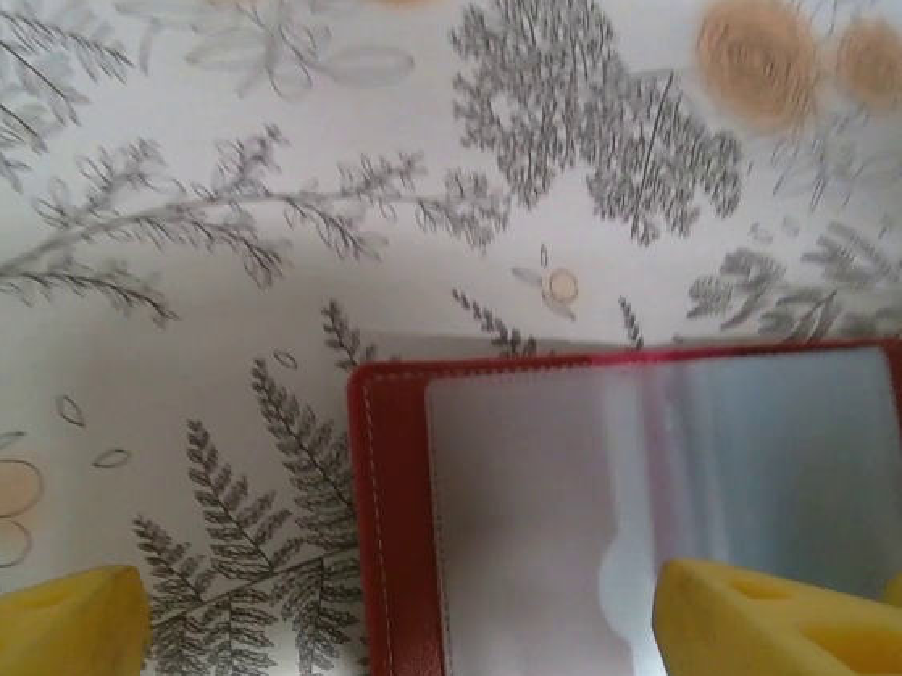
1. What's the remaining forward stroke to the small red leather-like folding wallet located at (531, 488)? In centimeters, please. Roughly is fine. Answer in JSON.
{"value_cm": 4}
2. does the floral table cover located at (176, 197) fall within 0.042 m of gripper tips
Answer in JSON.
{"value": false}
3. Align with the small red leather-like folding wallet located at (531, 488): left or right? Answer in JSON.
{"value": "right"}
